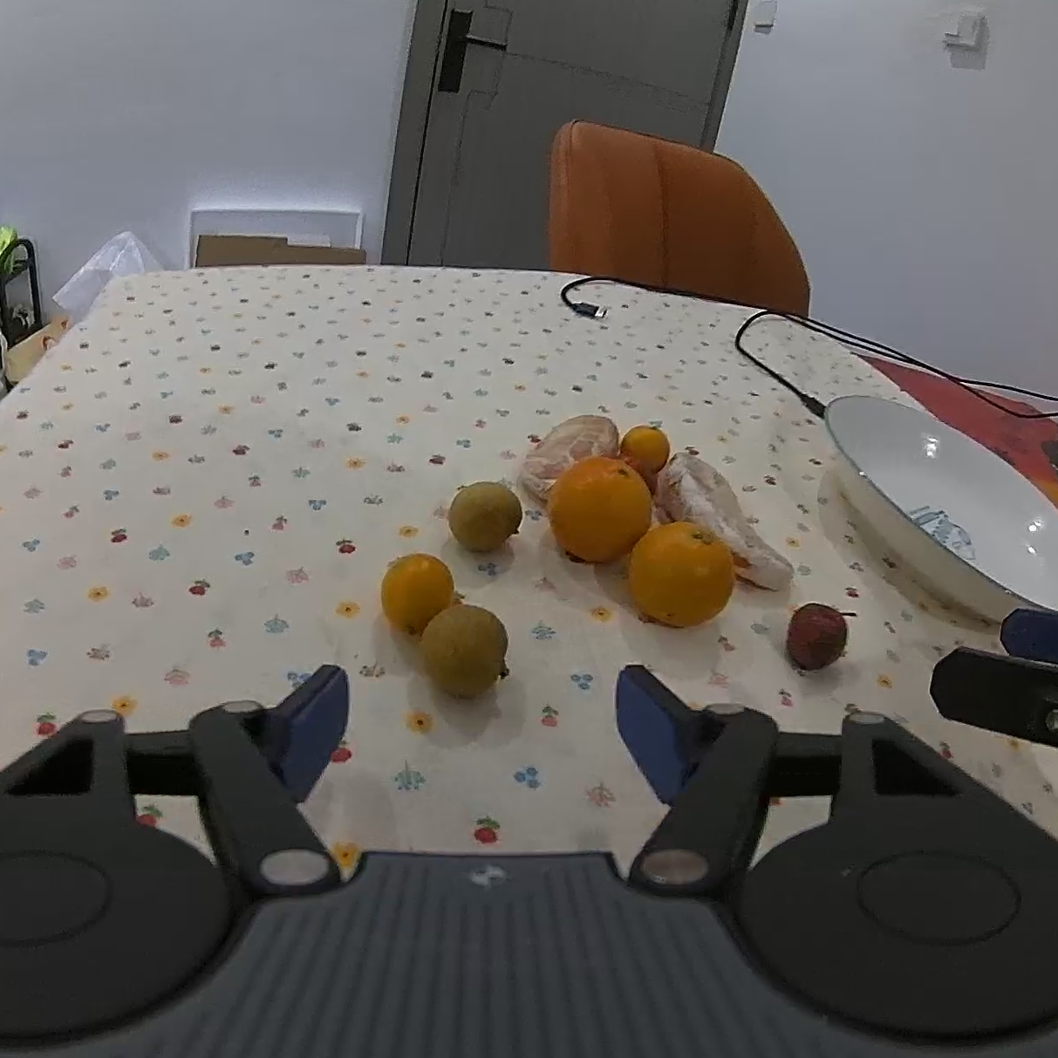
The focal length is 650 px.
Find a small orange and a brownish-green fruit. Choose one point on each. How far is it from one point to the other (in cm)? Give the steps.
Small orange: at (415, 592), depth ≈ 19.8 cm
Brownish-green fruit: at (464, 649), depth ≈ 18.2 cm
Gap across the image ≈ 2.1 cm
Depth gap = 19.8 − 18.2 = 1.6 cm
Straight-line distance = √(gap across the image² + depth gap²) = √(2.1² + 1.6²) = 2.6 cm
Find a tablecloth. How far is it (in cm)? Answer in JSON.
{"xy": [187, 482], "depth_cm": 25.0}
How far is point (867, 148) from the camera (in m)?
1.03
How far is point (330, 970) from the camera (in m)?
0.04
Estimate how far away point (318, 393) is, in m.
0.32
